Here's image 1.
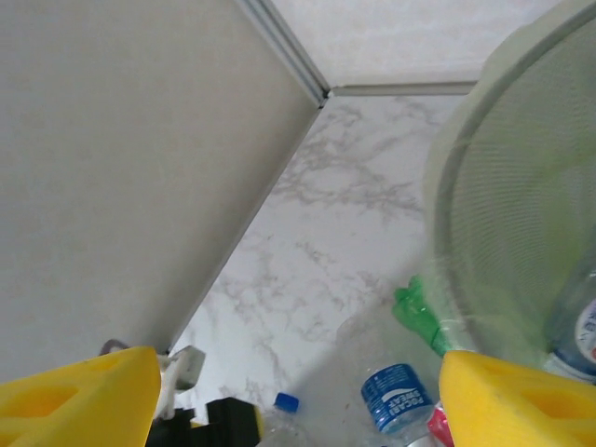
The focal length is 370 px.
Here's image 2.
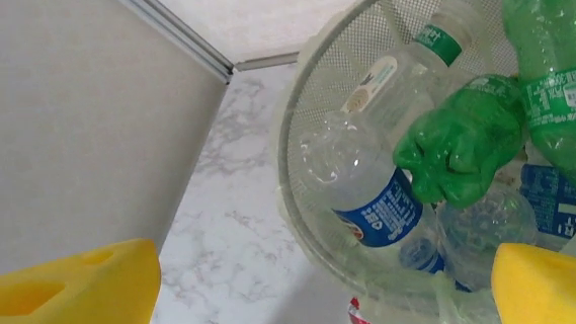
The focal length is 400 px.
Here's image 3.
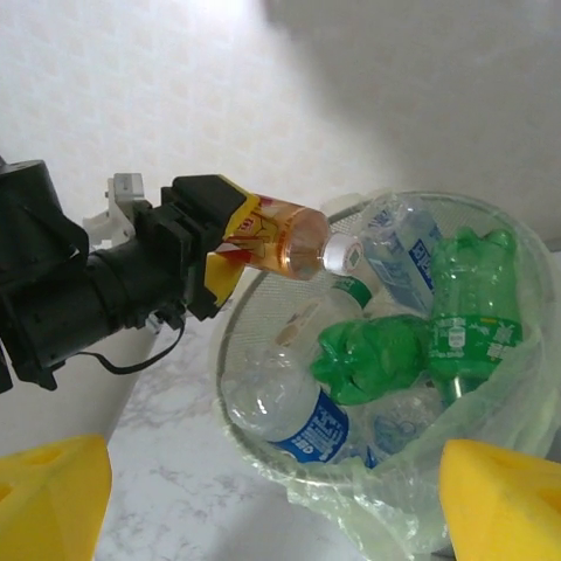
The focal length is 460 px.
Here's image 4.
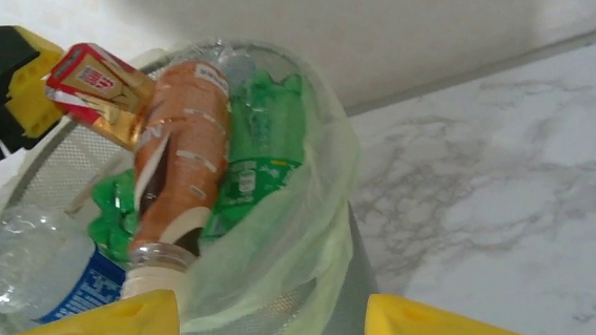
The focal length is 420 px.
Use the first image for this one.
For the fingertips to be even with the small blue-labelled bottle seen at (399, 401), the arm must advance 186 millimetres.
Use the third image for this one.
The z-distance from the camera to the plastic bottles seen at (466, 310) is 313 millimetres.
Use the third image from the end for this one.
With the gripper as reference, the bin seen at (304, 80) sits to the left.
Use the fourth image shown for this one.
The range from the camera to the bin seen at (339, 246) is 250 millimetres.
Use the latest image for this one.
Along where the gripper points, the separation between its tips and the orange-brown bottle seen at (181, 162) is 137 millimetres.
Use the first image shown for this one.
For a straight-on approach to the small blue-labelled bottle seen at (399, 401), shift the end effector 97 millimetres to the right and 234 millimetres down.
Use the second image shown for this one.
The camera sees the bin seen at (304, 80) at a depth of 345 millimetres.
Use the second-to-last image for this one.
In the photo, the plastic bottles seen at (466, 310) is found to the right of the gripper.
